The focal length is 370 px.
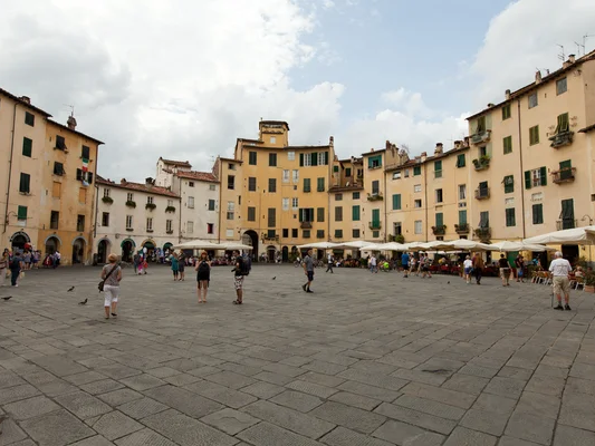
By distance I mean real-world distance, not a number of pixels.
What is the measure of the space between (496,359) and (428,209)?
33953 mm

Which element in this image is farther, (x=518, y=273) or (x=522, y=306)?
(x=518, y=273)

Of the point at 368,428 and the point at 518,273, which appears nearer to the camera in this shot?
the point at 368,428

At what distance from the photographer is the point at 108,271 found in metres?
8.50

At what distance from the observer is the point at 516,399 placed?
3.76 meters

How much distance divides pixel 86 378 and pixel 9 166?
99.4 feet

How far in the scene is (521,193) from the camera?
2731 centimetres

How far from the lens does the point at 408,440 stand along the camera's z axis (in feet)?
9.58

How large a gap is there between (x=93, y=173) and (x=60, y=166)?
11.6 ft

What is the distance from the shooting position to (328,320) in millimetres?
8130

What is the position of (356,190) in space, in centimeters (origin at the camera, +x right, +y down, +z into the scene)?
(729, -405, 4501)

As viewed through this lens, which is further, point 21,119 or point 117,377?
point 21,119

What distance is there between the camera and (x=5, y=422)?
3.29 meters

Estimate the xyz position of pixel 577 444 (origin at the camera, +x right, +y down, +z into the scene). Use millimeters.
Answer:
(2210, 1747, 2855)

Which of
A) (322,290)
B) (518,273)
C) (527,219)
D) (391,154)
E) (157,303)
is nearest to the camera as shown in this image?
(157,303)

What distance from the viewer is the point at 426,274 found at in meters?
25.8

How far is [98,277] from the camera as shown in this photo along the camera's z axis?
21.5 metres

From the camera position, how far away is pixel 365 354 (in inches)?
214

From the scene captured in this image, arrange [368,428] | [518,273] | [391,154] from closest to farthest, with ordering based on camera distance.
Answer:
[368,428]
[518,273]
[391,154]

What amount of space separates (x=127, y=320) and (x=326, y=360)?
5.11 metres

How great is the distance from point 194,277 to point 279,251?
2636 cm

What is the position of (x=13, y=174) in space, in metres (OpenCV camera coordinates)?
(-21.20, -3.63, 27.82)

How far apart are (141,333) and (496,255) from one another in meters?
29.4
